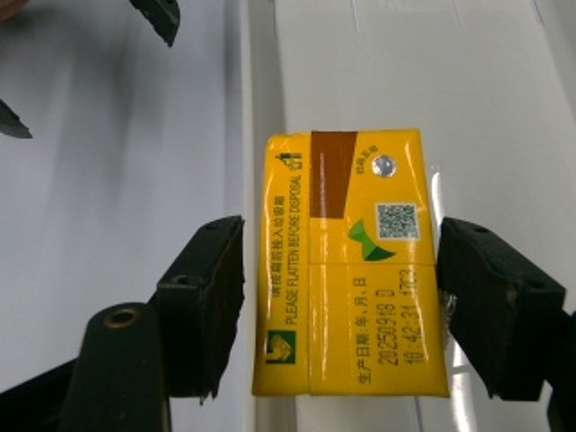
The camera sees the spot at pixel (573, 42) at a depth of 8.9in.
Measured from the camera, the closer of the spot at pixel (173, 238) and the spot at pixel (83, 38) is the spot at pixel (173, 238).
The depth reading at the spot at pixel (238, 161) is 8.7in.
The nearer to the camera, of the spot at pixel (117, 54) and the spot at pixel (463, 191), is the spot at pixel (463, 191).
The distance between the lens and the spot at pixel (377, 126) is 8.7in.
